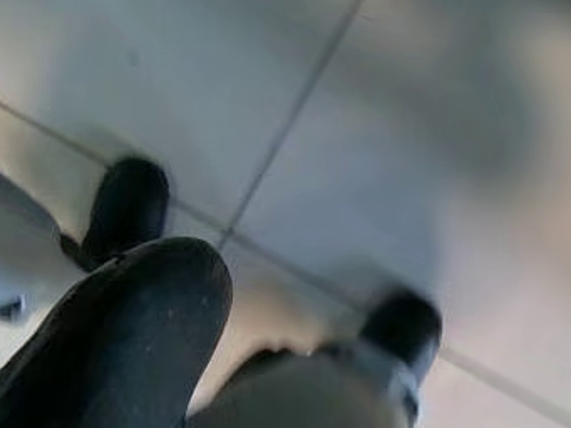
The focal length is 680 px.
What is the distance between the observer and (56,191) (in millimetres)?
665

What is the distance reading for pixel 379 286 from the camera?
1.979 feet

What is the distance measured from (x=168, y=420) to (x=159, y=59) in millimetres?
608

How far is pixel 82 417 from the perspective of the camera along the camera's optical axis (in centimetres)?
6.7

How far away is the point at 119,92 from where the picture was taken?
0.66m

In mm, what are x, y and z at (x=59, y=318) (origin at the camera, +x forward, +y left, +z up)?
(77, 24, -11)

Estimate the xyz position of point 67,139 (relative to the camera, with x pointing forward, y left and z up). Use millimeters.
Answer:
(667, 203, 71)

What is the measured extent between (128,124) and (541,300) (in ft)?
1.35

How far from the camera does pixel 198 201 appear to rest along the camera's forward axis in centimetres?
63.6

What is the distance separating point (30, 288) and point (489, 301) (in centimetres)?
36.7

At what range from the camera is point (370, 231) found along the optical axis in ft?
2.00

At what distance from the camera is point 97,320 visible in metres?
0.07

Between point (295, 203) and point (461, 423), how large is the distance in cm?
24.7

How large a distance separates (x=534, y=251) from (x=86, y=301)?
56.3 centimetres

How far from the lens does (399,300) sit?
59.8cm

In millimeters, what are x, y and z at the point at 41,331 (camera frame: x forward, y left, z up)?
(76, 26, -12)

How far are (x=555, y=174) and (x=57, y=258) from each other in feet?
1.38

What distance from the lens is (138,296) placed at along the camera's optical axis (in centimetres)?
8.1
